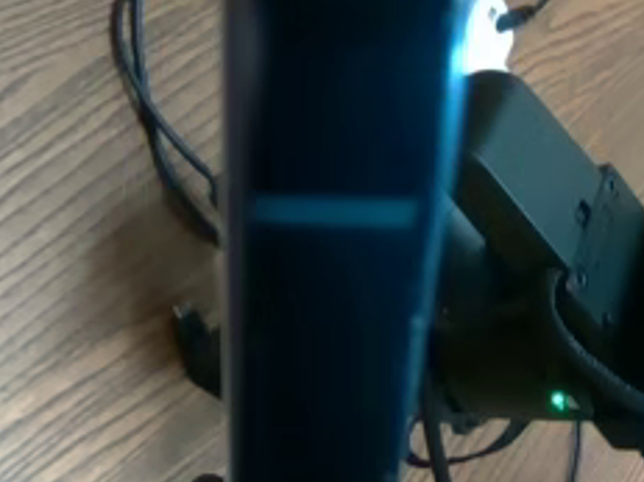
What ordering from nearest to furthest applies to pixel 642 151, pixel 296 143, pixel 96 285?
pixel 296 143, pixel 96 285, pixel 642 151

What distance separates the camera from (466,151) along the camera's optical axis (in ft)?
0.786

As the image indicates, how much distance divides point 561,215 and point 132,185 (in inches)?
9.13

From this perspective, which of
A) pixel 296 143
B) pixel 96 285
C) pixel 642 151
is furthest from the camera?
pixel 642 151

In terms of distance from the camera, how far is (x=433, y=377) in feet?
1.022

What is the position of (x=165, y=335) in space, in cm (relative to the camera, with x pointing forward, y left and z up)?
(42.9, 7.5, -4.5)

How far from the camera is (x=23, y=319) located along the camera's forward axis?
0.381 metres

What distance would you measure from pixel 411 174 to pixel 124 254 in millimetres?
387

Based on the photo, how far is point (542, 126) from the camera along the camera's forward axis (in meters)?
0.259

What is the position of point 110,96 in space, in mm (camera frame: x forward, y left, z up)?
(426, 102, 69)

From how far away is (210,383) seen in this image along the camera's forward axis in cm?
43.2

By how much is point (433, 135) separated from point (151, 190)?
401 mm

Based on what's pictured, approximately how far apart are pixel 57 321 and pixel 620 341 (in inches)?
9.29

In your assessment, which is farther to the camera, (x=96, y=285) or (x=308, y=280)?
(x=96, y=285)

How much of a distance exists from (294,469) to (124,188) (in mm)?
381

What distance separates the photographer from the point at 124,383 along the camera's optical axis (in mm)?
410

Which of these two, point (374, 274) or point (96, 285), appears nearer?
point (374, 274)

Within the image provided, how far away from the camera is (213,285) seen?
45.2 cm

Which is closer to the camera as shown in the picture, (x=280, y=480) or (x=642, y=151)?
(x=280, y=480)

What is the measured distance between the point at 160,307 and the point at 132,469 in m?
0.075

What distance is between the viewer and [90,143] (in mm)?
415

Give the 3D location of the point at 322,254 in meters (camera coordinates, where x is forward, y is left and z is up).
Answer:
(0.047, 0.000, -0.001)

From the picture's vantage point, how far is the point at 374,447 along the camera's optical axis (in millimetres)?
56
